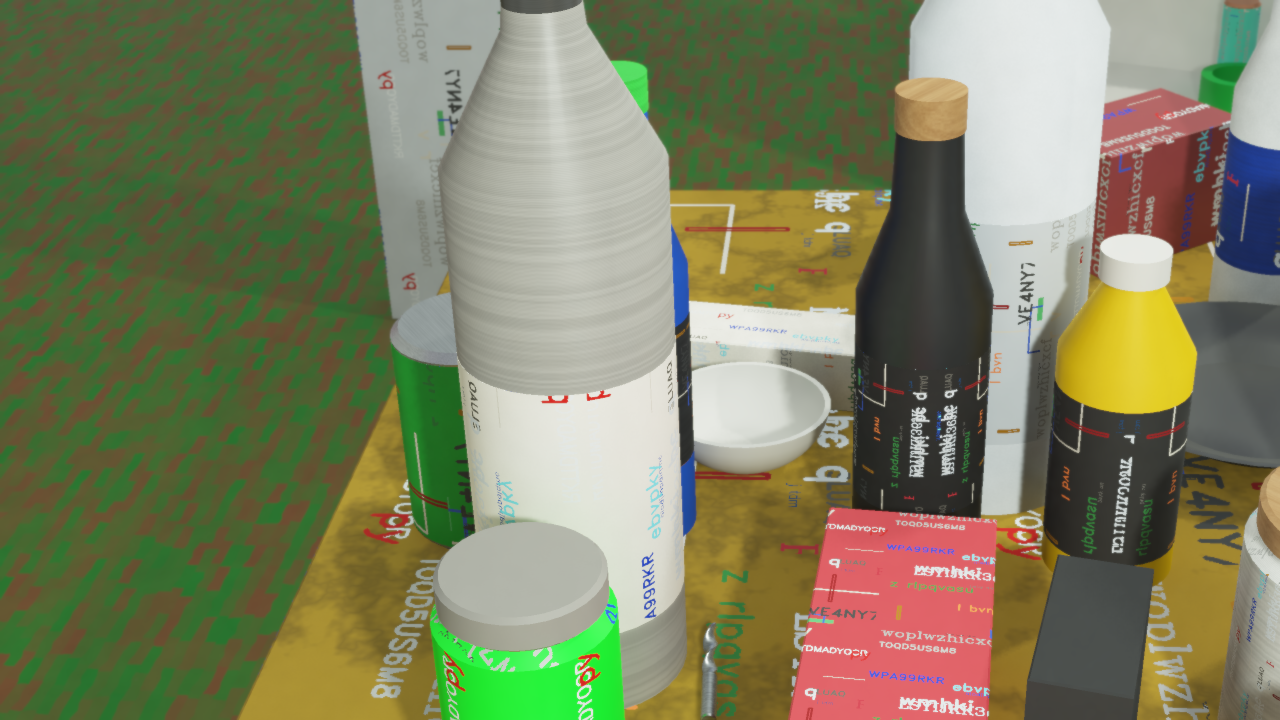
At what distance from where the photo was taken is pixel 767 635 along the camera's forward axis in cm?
78.0

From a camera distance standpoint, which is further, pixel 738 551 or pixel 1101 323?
pixel 738 551

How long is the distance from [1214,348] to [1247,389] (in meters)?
0.041

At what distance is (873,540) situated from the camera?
721mm

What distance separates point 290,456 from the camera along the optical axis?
89.06 inches

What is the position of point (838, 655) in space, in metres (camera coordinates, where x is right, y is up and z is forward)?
(0.074, -0.111, 0.655)

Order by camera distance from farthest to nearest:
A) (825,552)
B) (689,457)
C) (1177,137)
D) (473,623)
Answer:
(1177,137) > (689,457) > (825,552) > (473,623)

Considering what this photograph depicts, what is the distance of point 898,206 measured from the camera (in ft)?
2.425

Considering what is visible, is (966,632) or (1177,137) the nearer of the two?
(966,632)

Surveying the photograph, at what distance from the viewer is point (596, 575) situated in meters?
0.628

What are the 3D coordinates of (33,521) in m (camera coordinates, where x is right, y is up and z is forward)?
(-0.747, -0.199, 2.152)

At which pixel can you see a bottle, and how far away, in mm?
[1120,415], 753 mm

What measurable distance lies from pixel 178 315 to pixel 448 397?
1940mm

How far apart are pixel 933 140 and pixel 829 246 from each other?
0.423m

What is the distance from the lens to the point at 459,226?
0.649m

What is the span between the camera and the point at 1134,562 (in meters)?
0.788

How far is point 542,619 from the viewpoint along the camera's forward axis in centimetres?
60.9

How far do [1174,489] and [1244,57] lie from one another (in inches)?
78.58
